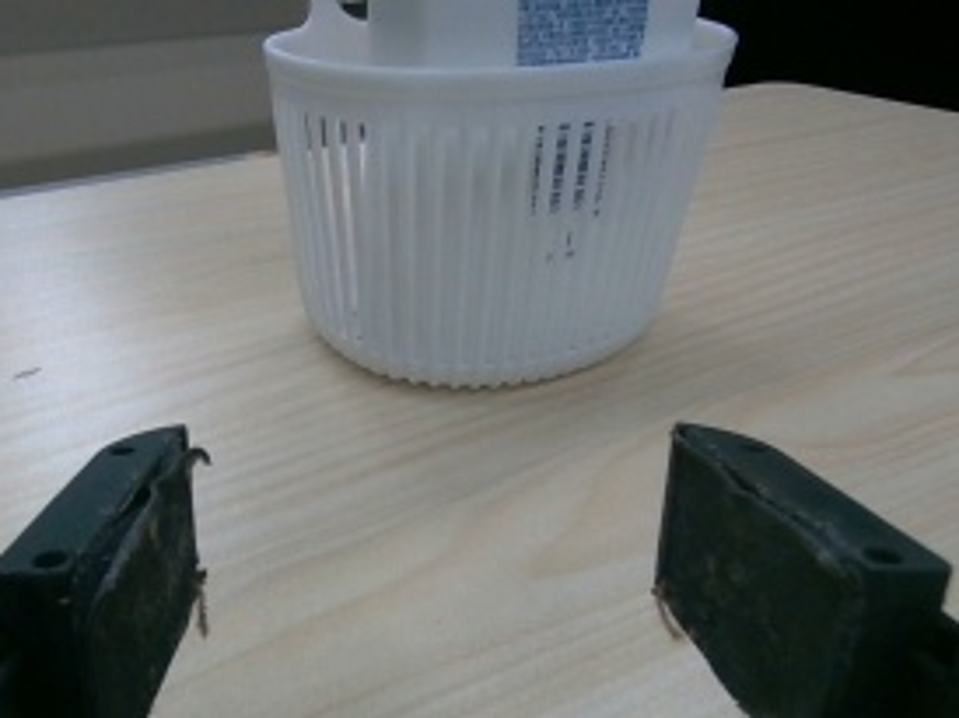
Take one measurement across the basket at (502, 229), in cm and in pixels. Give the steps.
Physical span ≈ 12.5 cm
Edge pixels: (287, 186), (689, 209)
Apparent span = √((689 − 287)² + (209 − 186)²) = 403 px
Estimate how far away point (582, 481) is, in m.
0.220
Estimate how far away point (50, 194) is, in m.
0.424
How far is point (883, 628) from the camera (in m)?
0.066
